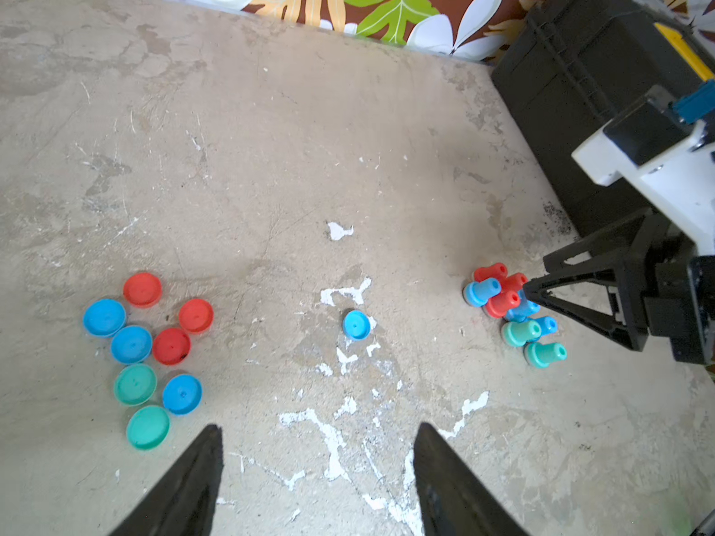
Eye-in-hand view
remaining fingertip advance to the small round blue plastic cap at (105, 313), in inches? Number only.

4.9

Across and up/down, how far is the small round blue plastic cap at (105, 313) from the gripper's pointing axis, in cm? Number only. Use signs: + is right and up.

[-15.8, -4.1]

